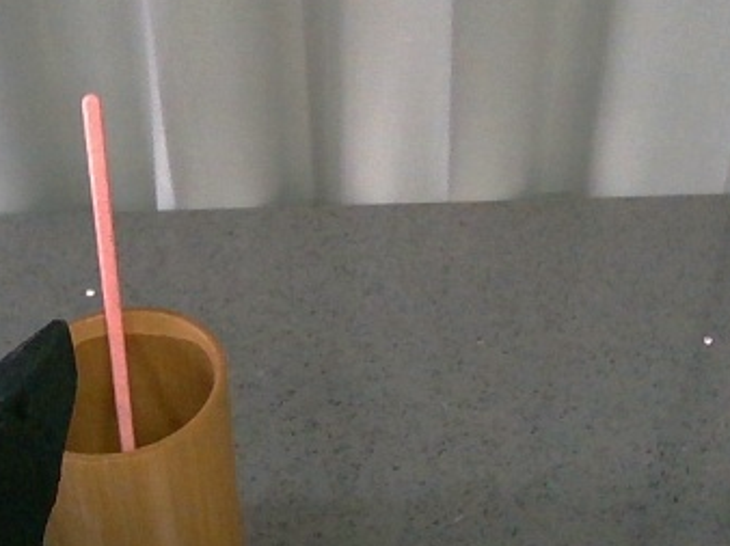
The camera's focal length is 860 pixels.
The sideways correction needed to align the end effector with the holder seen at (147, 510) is 77 mm to the left.
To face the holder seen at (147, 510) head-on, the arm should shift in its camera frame down.
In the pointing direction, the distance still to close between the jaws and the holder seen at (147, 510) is 124 mm.
